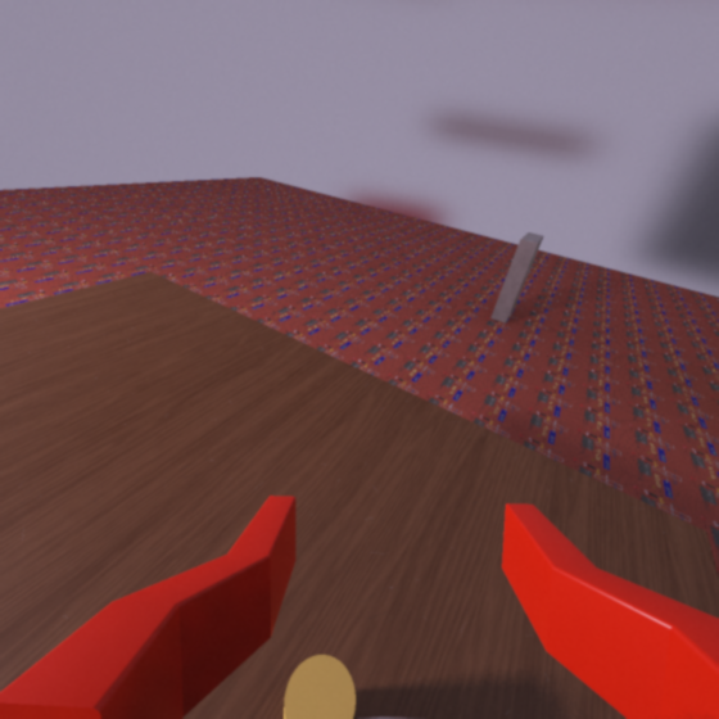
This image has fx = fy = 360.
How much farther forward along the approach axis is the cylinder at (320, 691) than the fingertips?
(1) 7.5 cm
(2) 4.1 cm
2
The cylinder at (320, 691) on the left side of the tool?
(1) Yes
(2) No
1
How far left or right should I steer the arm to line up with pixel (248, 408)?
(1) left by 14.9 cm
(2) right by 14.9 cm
1
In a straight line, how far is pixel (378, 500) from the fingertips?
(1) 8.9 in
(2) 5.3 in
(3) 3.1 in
1
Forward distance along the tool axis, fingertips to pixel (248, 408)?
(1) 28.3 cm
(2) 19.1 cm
1
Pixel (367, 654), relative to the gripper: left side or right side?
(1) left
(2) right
1
